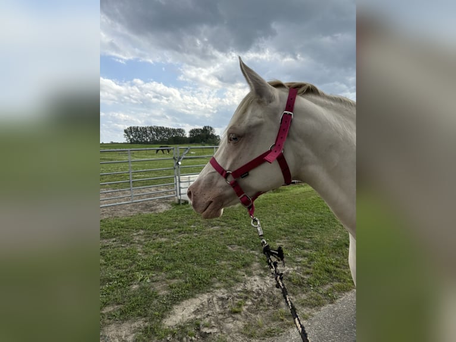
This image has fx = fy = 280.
Does a 0.79 m opening suffice to grasp the red halter across its width? True or false?
True
real length of the red halter?
0.52 m
Estimate depth: the red halter.
1.22 m
